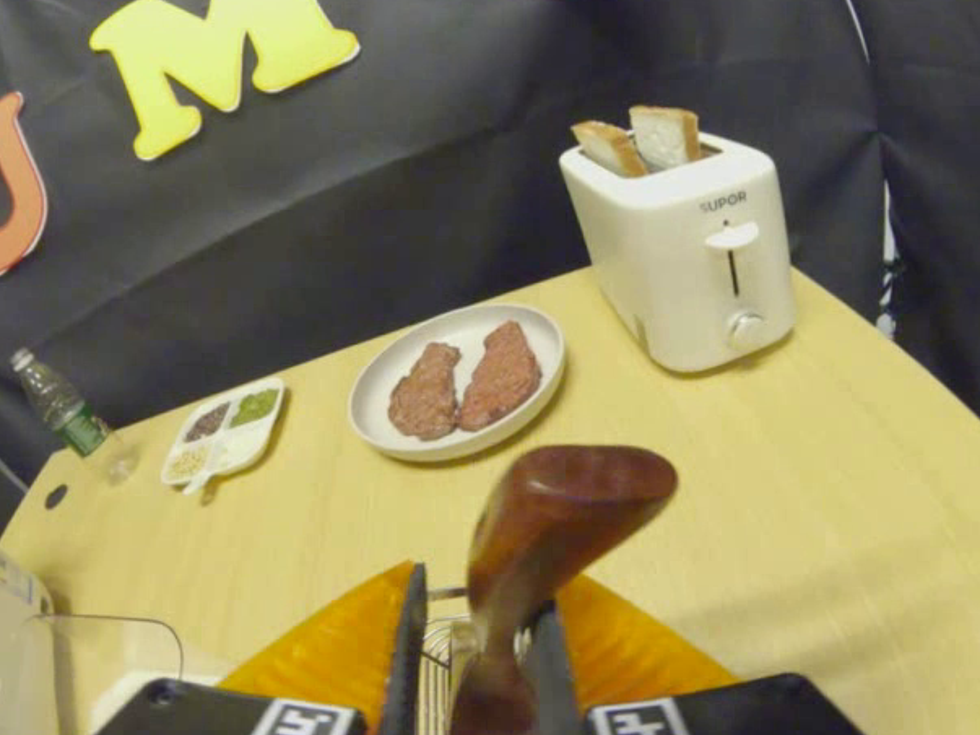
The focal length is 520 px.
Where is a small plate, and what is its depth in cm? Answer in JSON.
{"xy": [465, 326], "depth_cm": 53.4}
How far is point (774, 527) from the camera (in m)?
0.244
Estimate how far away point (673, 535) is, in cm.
26.9
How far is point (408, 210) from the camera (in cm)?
64.5
